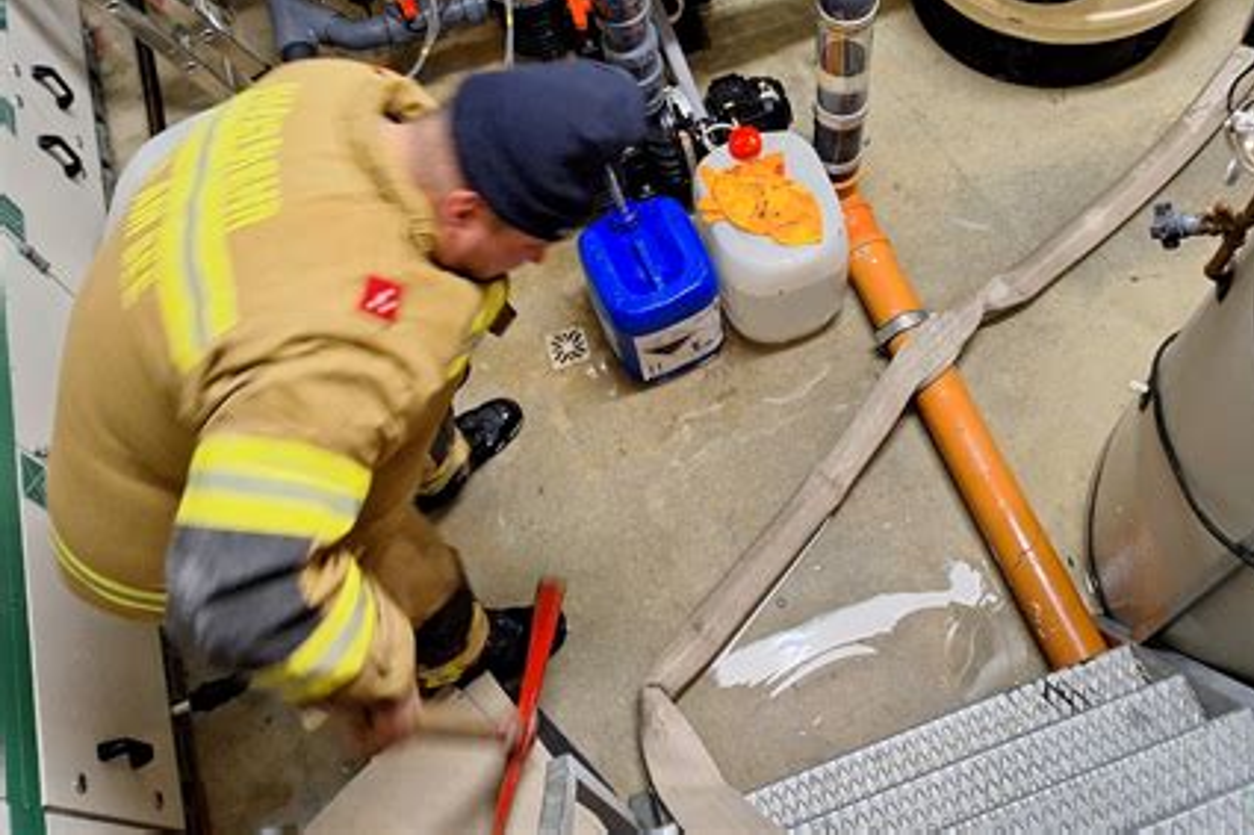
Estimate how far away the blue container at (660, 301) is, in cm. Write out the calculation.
Edges: (624, 200), (693, 365)
Real size ~ 31.1 cm
Apparent size = sqrt((693 - 624)**2 + (365 - 200)**2) = 179 px
Focal length ~ 1200 px
Distance = focal length * real size / apparent size = 1200 * 31.1 / 179 = 208.5 cm
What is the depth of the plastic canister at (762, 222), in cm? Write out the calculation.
Edges: (741, 126), (807, 338)
Real size ~ 39.1 cm
Apparent size = sqrt((807 - 741)**2 + (338 - 126)**2) = 222 px
Distance = focal length * real size / apparent size = 1200 * 39.1 / 222 = 211.4 cm
